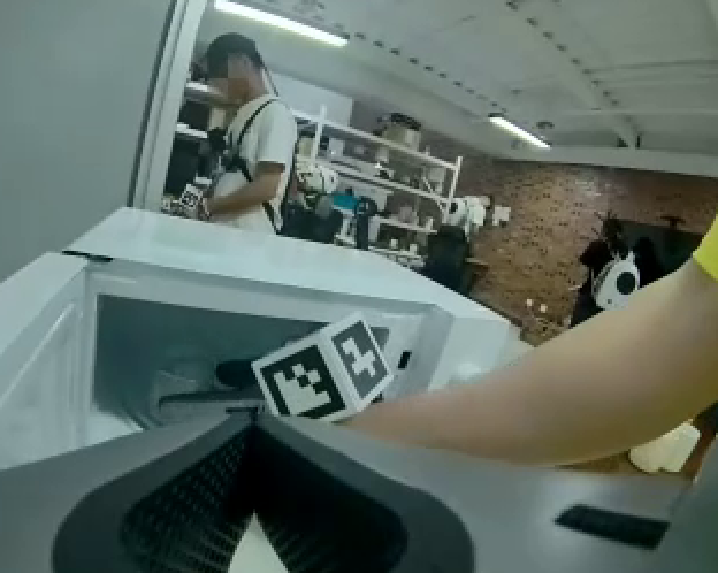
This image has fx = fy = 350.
- Estimate the distance between the camera and the person at <247, 120>. I need it in feet.
- About 3.8 feet.
- The person at <247, 120> and the surface at <525, 65>: distance, in feet?
- About 10.5 feet.
- What distance separates the surface at <472, 215> from the surface at <153, 171>, in feet?
- About 16.7 feet.
- Camera distance of the surface at <373, 60>, in feet?
- About 11.1 feet.
- Find the depth of the surface at <321, 33>. I need it in feet.
- About 7.9 feet.
- Please determine how far apart the surface at <321, 33> and the surface at <373, 60> are. I need it in feet.
- About 3.8 feet.
